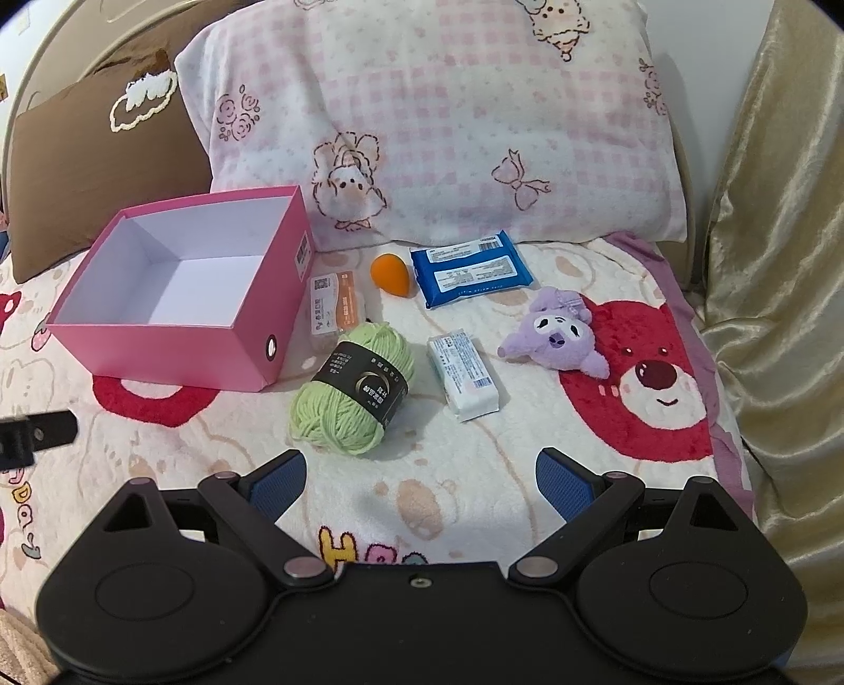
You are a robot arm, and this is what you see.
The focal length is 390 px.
How wide is the orange teardrop makeup sponge near (388, 272) where the fingers would close on it?

That'd be about 44 mm.

How far do you reckon the orange teardrop makeup sponge near (388, 272) is from the pink box near (189, 291)?

277 mm

How far into the scene is the pink box near (189, 291), counting from the camera?

I'd estimate 457 mm.

